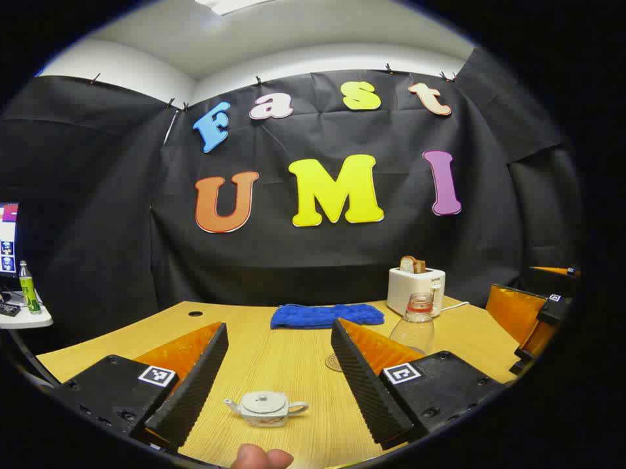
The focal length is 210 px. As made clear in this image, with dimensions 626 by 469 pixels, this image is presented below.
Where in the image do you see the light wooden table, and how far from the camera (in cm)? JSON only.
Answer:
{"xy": [283, 365], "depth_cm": 33.7}

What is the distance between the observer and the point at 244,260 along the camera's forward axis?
2.464 ft

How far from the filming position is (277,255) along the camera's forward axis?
0.746 metres

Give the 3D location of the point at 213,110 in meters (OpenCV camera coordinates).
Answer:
(-0.526, -0.817, 0.885)

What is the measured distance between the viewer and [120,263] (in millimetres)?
588

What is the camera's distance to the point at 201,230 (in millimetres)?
787

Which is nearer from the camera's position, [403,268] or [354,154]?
[403,268]

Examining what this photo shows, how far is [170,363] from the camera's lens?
6.7cm

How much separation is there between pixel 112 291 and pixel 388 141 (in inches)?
53.64

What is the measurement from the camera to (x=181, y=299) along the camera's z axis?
774mm

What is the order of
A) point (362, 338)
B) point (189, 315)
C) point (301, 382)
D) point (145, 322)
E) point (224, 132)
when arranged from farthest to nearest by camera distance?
point (224, 132), point (189, 315), point (145, 322), point (301, 382), point (362, 338)

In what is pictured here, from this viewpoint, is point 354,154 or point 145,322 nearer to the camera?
point 145,322

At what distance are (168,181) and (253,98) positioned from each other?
2.299 ft

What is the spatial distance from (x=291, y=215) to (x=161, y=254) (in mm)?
641

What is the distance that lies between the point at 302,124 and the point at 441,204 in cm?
69.8

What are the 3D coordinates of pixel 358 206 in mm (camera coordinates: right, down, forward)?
(167, -116, 742)

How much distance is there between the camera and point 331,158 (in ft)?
2.539

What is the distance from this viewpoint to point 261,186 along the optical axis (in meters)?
0.804
